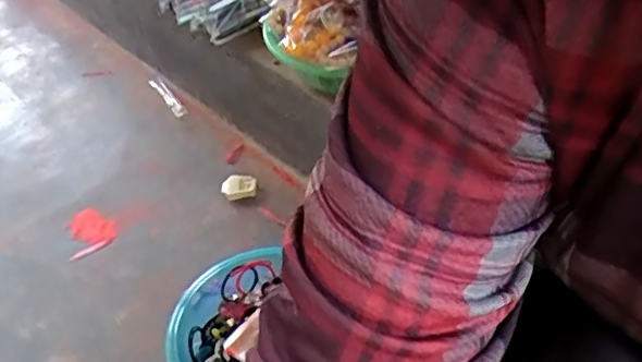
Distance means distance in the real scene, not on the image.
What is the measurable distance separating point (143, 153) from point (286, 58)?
1.352 feet

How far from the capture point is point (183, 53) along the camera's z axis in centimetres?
104.5

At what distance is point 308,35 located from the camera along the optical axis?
0.743m

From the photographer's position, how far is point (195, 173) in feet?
3.308

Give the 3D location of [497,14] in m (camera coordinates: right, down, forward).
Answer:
(0.054, -0.051, 0.190)

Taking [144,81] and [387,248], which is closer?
[387,248]

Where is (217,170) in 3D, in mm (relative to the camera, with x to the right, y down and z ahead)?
(-168, -17, 1001)

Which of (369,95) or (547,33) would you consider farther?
(369,95)

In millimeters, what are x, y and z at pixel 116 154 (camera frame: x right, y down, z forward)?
(-347, -45, 1052)

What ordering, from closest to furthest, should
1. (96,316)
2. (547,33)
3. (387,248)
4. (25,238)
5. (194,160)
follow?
(547,33)
(387,248)
(96,316)
(25,238)
(194,160)

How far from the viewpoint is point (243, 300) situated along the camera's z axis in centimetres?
75.0

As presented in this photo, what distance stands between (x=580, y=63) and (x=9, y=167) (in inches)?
41.79

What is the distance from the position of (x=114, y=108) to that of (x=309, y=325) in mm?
995

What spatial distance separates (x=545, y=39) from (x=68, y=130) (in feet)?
3.431

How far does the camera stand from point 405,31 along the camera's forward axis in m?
0.214

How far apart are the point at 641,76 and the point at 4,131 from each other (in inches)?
45.01

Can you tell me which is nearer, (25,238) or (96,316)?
(96,316)

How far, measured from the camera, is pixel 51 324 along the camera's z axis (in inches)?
30.89

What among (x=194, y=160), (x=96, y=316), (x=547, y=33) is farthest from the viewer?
(x=194, y=160)

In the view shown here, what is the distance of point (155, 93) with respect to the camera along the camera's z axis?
3.958ft

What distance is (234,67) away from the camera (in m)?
0.895

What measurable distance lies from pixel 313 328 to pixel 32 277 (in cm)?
72.3

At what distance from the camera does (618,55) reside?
0.589 ft
